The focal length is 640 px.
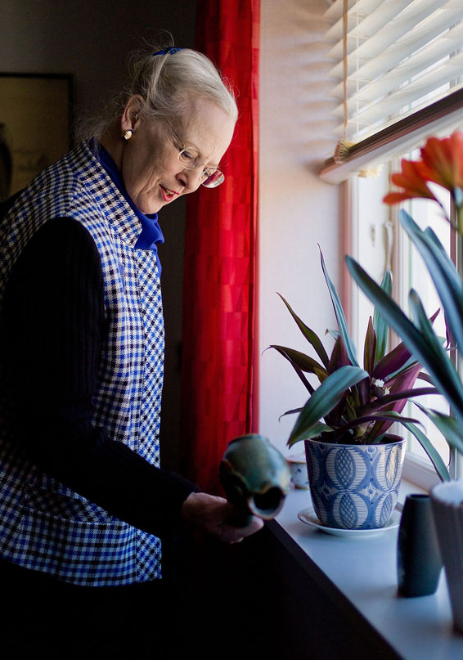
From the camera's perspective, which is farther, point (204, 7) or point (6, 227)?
point (204, 7)

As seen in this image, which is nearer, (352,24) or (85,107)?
(352,24)

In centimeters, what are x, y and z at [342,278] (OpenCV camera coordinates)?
(29, -13, 165)

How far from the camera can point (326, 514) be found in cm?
106

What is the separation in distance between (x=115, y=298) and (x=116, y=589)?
483mm

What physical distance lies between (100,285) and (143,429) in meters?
0.32

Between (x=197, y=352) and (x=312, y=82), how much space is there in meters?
0.74

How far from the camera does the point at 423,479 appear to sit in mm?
1321

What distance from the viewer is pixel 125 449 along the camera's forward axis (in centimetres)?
88

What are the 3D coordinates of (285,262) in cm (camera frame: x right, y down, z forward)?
(14, -17, 160)

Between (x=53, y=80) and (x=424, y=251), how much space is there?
2.23 m

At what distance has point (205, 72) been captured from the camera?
1.14m

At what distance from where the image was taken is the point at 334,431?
105 cm

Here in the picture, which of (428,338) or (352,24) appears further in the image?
(352,24)

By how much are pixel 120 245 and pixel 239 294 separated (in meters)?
0.50

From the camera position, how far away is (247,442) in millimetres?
735

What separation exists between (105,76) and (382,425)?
2.03 metres

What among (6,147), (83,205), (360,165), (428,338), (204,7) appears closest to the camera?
(428,338)

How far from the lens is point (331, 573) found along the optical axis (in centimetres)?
93

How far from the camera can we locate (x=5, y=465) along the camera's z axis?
3.28 feet

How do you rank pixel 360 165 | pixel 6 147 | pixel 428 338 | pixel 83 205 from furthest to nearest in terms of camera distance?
pixel 6 147
pixel 360 165
pixel 83 205
pixel 428 338

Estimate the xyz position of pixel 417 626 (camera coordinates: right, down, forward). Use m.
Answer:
(0.22, 0.36, 0.77)

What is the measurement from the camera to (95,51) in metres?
2.52
